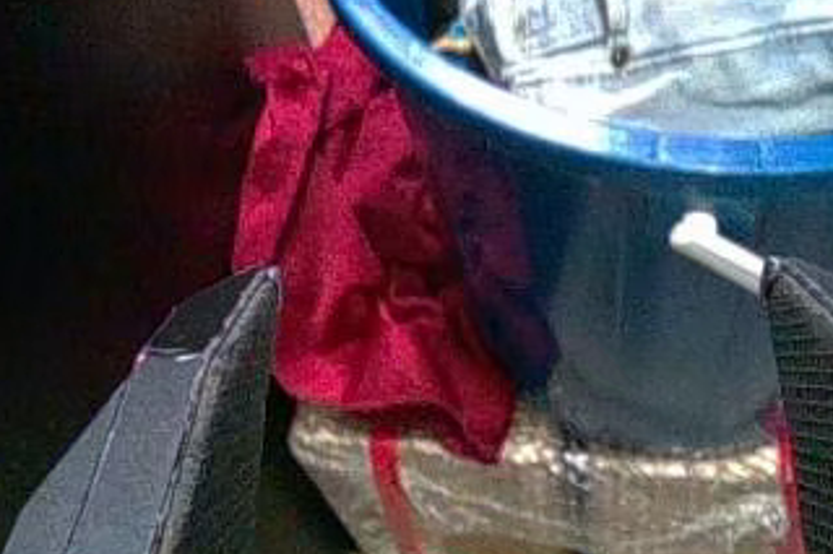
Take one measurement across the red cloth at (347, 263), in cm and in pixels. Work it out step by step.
Real span ≈ 21.4 cm
Endpoints: (264, 54), (411, 424)
Apparent span = √((411 − 264)² + (424 − 54)²) = 398 px
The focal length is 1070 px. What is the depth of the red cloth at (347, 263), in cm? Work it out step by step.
Distance = focal length × real span / apparent span = 1070 × 21.4 / 398 = 57.5 cm
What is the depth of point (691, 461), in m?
0.537
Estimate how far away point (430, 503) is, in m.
0.595
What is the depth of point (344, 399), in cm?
53.7
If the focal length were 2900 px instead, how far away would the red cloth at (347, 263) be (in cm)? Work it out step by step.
Distance = focal length × real span / apparent span = 2900 × 21.4 / 398 = 155.9 cm
